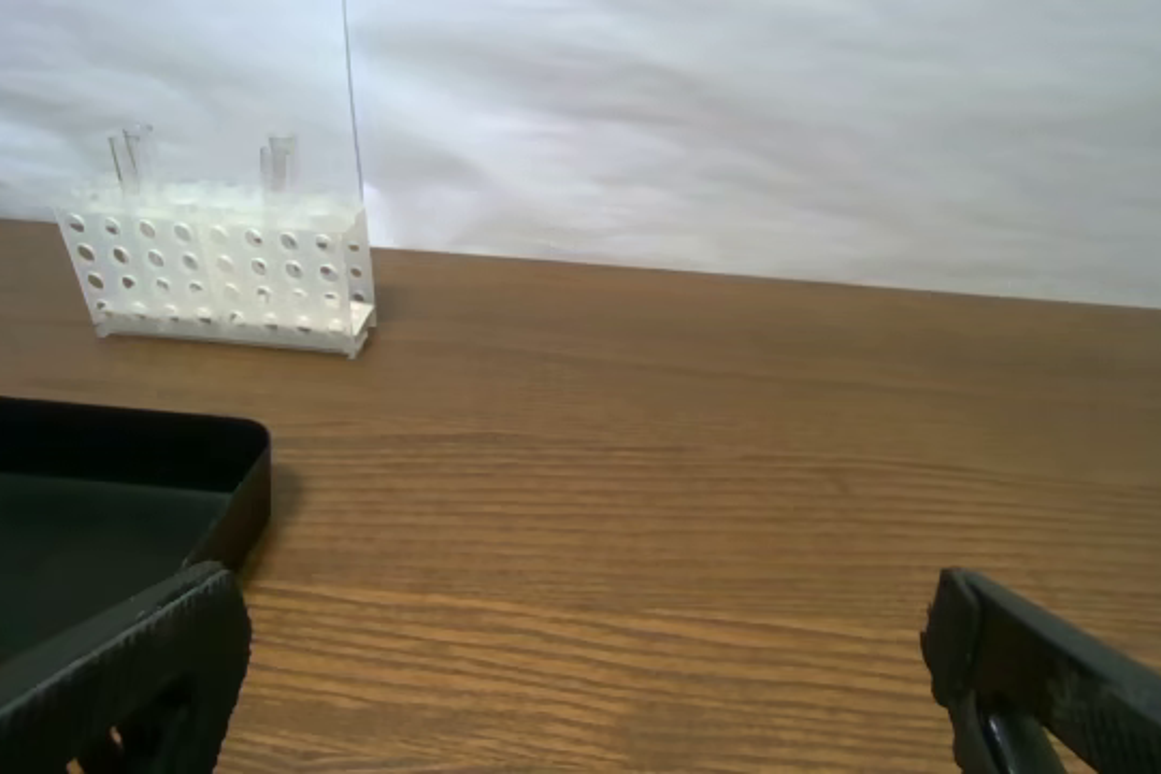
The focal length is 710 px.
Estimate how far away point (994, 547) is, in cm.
35.8
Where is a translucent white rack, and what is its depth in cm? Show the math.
Position in the image: (211, 261)
Opposite edges: (61, 226), (368, 250)
Apparent span = sqrt((368 - 61)^2 + (250 - 226)^2) = 308 px
Real span ≈ 18.7 cm
Distance from the camera = focal length * real span / apparent span = 710 * 18.7 / 308 = 43.1 cm
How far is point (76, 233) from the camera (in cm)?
43.3
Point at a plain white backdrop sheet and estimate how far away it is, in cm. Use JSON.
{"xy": [1005, 147], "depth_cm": 56.5}
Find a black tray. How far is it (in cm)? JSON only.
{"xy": [67, 497], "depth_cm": 34.0}
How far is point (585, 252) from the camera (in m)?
0.629
